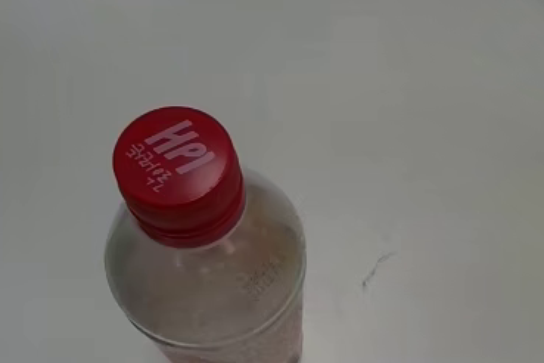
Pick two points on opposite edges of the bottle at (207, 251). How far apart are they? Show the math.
Actual size ≈ 6.3 cm
Edge pixels: (130, 321), (276, 190)
Apparent size = √((276 - 130)² + (321 - 190)²) = 196 px
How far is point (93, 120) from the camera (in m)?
0.37
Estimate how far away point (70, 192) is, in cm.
35.1
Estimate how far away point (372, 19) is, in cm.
43.2
